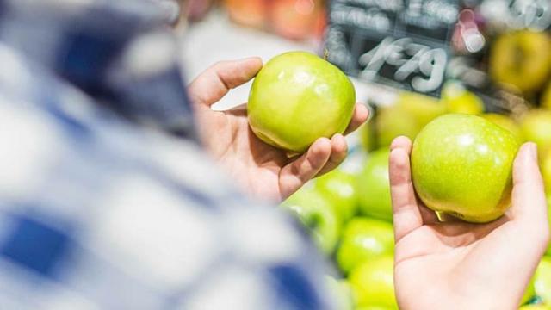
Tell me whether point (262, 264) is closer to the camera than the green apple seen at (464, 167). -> Yes.
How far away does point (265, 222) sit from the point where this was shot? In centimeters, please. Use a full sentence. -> In this image, the depth of point (265, 222) is roughly 46.4 cm.
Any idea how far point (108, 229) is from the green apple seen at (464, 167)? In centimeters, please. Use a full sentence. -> A string stretched from point (108, 229) to the green apple seen at (464, 167) would measure 36.0 cm.
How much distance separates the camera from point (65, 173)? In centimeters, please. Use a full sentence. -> In camera coordinates, point (65, 173) has a depth of 44.7 cm.
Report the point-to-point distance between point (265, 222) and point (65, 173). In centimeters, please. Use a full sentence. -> The real-world distance between point (265, 222) and point (65, 173) is approximately 8.4 cm.
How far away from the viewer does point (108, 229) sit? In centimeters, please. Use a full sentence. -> The camera depth at point (108, 229) is 44.9 cm.
